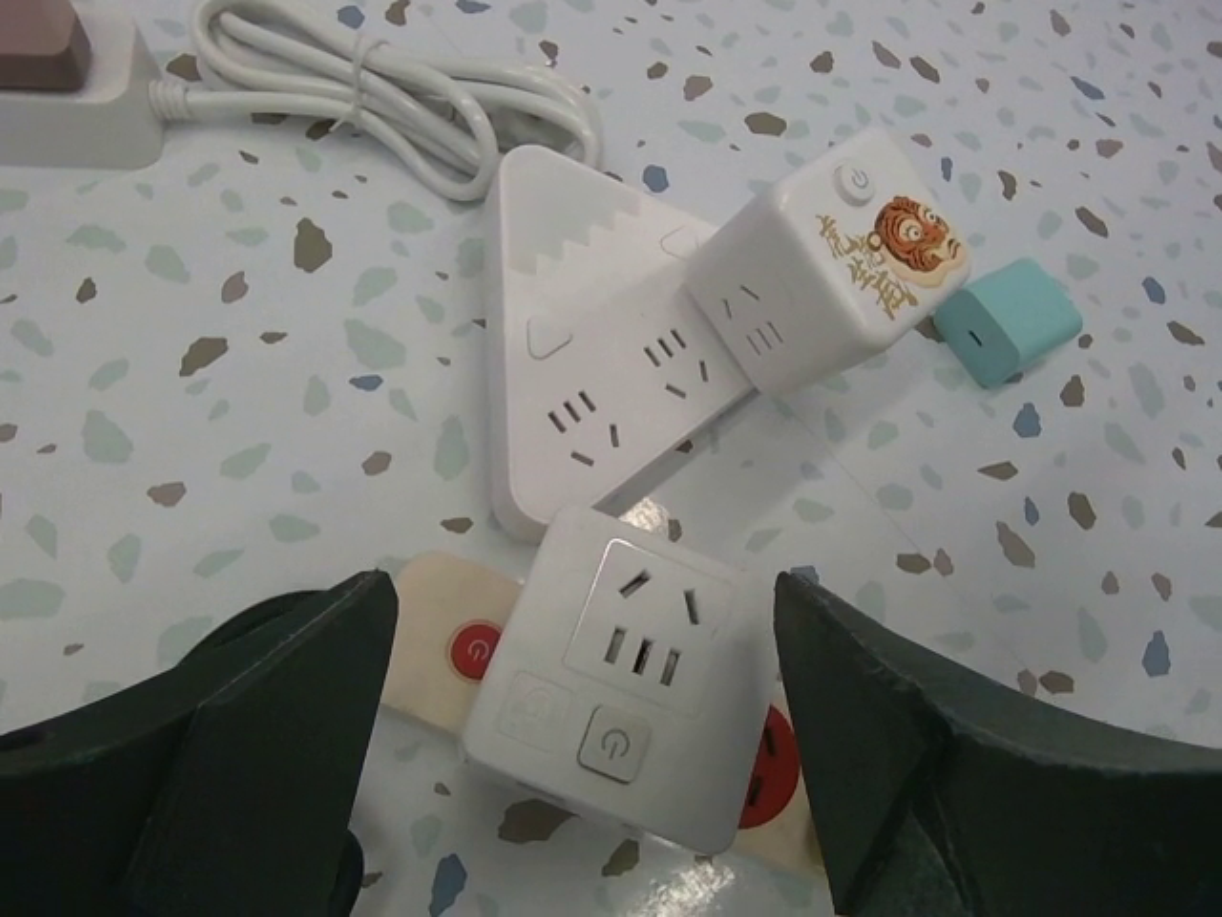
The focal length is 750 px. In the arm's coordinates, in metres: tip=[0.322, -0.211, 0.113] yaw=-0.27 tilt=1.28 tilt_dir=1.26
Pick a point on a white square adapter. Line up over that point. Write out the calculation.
White square adapter: at (631, 686)
Going straight down, the gripper lands at: (575, 603)
Error right in the image ≈ 0.012 m
Error up in the image ≈ -0.017 m
Image right, in the arm's axes = (cos(yaw), sin(yaw)) = (cos(-0.27), sin(-0.27)) = (0.964, -0.267)
Image up, in the arm's axes = (-sin(yaw), cos(yaw)) = (0.267, 0.964)
Move = error right × image right + error up × image up = 0.012 × (0.964, -0.267) + (-0.017) × (0.267, 0.964) = (0.007, -0.020) m
New position = tip + move = (0.322, -0.211) + (0.007, -0.020) = (0.329, -0.231) m
Distance to move = √(0.007² + (-0.020)²) = 0.021 m
Lined up before the move (within 0.02 m)? 0.021 ≥ 0.02, so no
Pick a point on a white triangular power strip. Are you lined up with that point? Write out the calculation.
White triangular power strip: at (608, 367)
Going straight down, the gripper lands at: (575, 603)
Error right in the image ≈ 0.014 m
Error up in the image ≈ 0.092 m
Image right, in the arm's axes = (cos(yaw), sin(yaw)) = (cos(-0.27), sin(-0.27)) = (0.964, -0.267)
Image up, in the arm's axes = (-sin(yaw), cos(yaw)) = (0.267, 0.964)
Move = error right × image right + error up × image up = 0.014 × (0.964, -0.267) + 0.092 × (0.267, 0.964) = (0.038, 0.085) m
New position = tip + move = (0.322, -0.211) + (0.038, 0.085) = (0.360, -0.126) m
Distance to move = √(0.038² + 0.085²) = 0.093 m
Lined up (within 0.02 m)? 0.093 ≥ 0.02, so no
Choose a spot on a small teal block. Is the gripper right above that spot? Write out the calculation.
Small teal block: at (1016, 314)
Going straight down, the gripper lands at: (575, 603)
Error right in the image ≈ 0.184 m
Error up in the image ≈ 0.142 m
Image right, in the arm's axes = (cos(yaw), sin(yaw)) = (cos(-0.27), sin(-0.27)) = (0.964, -0.267)
Image up, in the arm's axes = (-sin(yaw), cos(yaw)) = (0.267, 0.964)
Move = error right × image right + error up × image up = 0.184 × (0.964, -0.267) + 0.142 × (0.267, 0.964) = (0.215, 0.088) m
New position = tip + move = (0.322, -0.211) + (0.215, 0.088) = (0.537, -0.123) m
Distance to move = √(0.215² + 0.088²) = 0.232 m
Lined up (within 0.02 m)? 0.232 ≥ 0.02, so no
